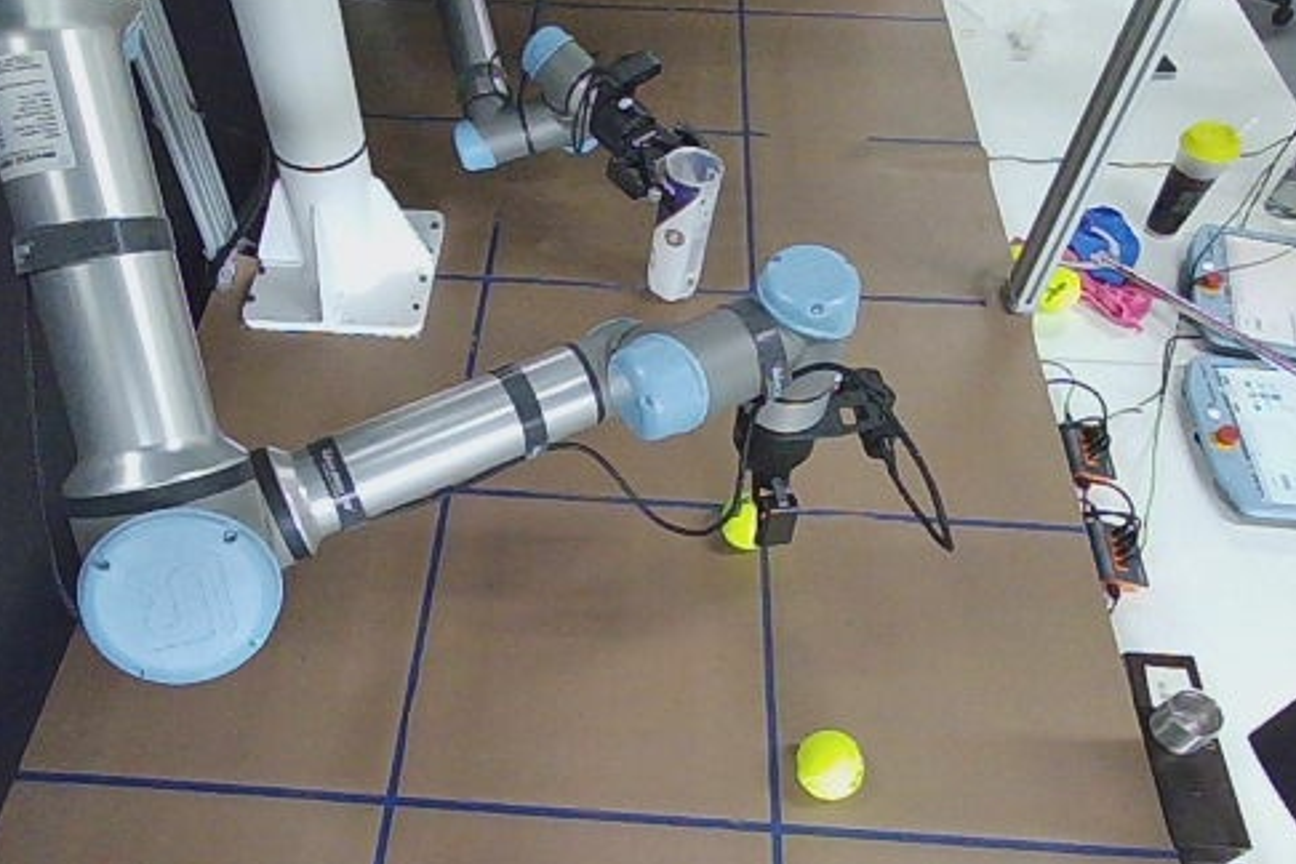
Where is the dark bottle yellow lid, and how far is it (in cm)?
(1204, 148), 156.2 cm
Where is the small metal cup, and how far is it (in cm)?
(1182, 721), 108.0 cm
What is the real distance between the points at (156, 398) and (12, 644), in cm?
74.2
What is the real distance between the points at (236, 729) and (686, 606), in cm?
52.0
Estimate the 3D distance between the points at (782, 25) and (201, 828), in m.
1.74
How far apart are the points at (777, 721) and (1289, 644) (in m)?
0.70
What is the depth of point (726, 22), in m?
1.90
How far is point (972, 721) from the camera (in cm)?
107.5
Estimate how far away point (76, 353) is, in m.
0.58
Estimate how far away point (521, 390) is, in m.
0.81
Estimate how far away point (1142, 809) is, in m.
1.02
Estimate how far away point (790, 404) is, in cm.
80.2
